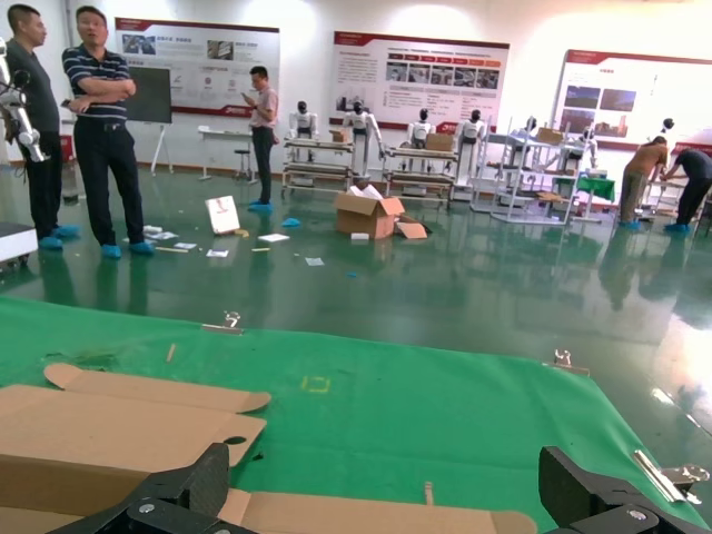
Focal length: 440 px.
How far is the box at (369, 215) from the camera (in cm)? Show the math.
Physical size ≈ 58.6 cm
Edges: (337, 213), (394, 218)
Size in the image = √((394 − 337)² + (218 − 213)²) = 57 px
Depth = focal length × physical size / size in the image = 440 × 58.6 / 57 = 452.4 cm
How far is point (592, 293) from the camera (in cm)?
316.2
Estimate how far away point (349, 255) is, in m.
3.978
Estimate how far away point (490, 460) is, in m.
0.512
